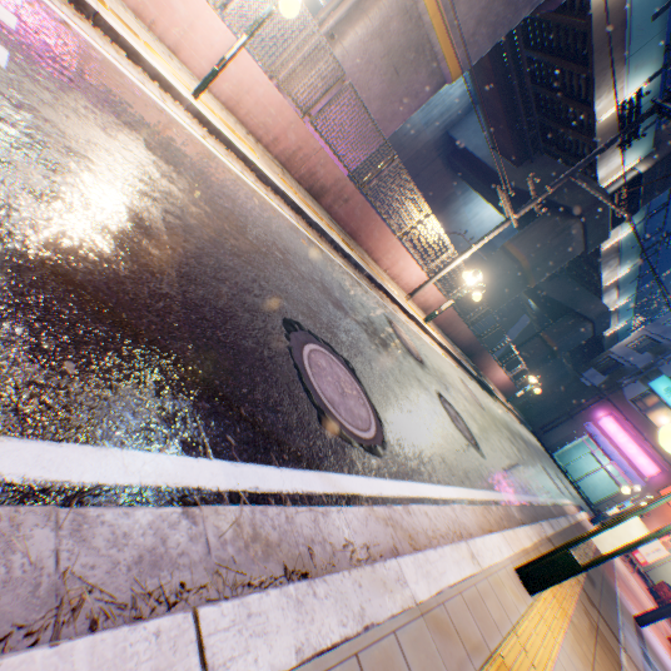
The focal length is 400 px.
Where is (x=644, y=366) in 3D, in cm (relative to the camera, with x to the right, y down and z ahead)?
(2282, 224, 3066)

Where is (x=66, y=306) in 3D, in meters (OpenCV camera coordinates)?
(-1.17, -0.13, 1.70)

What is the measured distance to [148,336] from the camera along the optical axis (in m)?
2.02

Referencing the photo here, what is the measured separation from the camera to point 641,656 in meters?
6.51

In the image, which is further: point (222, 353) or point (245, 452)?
point (222, 353)

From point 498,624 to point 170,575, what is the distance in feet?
8.12

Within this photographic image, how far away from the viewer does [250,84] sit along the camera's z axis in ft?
24.8

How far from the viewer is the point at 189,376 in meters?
2.09

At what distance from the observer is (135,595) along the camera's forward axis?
1.20 metres

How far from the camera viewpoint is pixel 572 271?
30.6 m

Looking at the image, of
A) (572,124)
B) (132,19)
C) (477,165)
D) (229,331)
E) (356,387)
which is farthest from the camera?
(477,165)

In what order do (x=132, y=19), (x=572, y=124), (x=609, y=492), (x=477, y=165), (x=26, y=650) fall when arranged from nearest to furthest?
(x=26, y=650) → (x=132, y=19) → (x=572, y=124) → (x=477, y=165) → (x=609, y=492)

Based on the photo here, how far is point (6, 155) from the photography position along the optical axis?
6.51 feet

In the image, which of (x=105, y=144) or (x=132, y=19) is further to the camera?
(x=132, y=19)

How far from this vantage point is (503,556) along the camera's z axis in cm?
388

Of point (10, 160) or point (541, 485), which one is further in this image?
point (541, 485)

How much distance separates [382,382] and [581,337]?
3167 centimetres

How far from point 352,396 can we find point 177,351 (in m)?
2.14

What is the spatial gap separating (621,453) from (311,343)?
3503 centimetres

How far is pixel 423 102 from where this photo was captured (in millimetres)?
11190

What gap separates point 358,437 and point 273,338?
110 cm

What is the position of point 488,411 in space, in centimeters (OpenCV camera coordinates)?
(548, 271, 1471)

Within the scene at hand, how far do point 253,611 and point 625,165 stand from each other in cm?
2307
